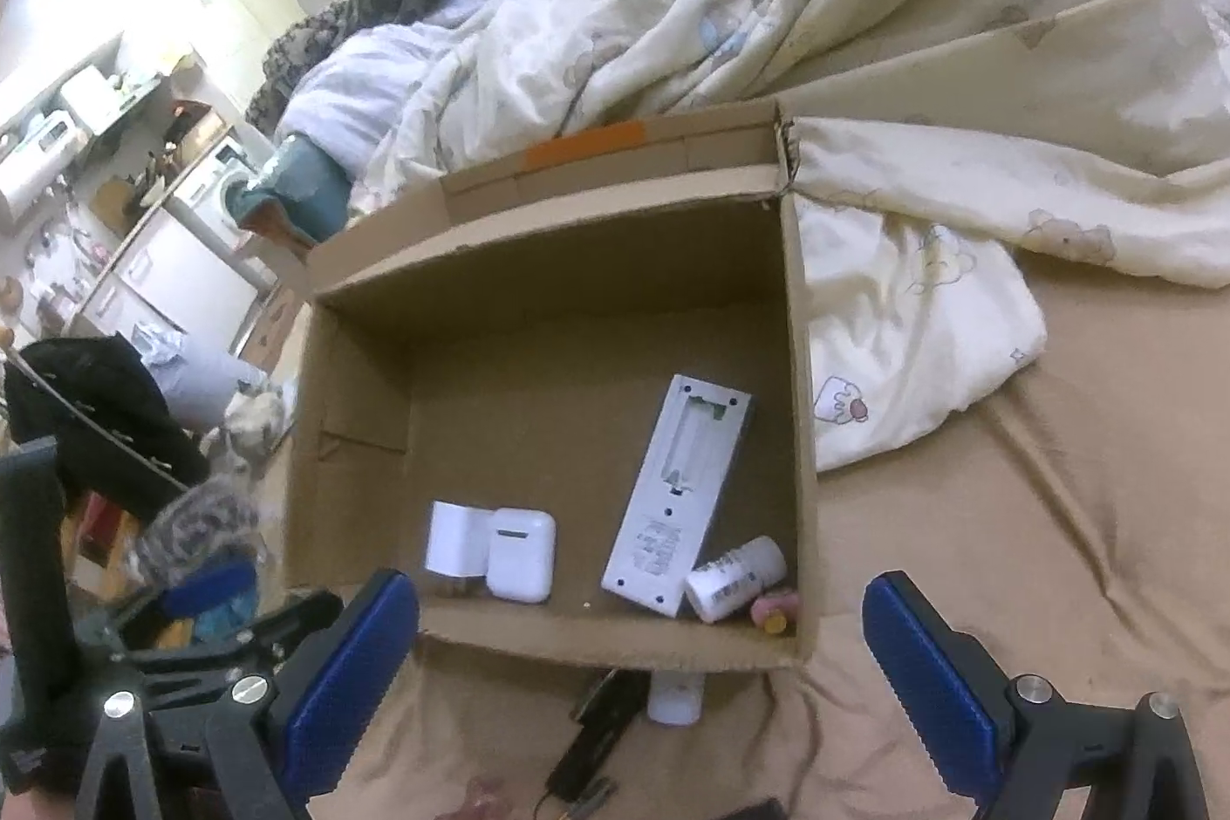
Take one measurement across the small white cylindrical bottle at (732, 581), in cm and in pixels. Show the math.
Physical size ≈ 5.1 cm
Opposite edges: (690, 604), (783, 555)
Size in the image = √((783 − 690)² + (604 − 555)²) = 105 px
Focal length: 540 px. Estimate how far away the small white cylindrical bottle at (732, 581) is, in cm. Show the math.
Distance from the camera = focal length × physical size / size in the image = 540 × 5.1 / 105 = 26.2 cm
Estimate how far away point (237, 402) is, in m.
1.401
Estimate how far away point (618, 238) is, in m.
0.240
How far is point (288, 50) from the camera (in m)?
0.676
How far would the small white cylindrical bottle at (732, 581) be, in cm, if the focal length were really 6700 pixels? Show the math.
Distance from the camera = focal length × physical size / size in the image = 6700 × 5.1 / 105 = 325.4 cm
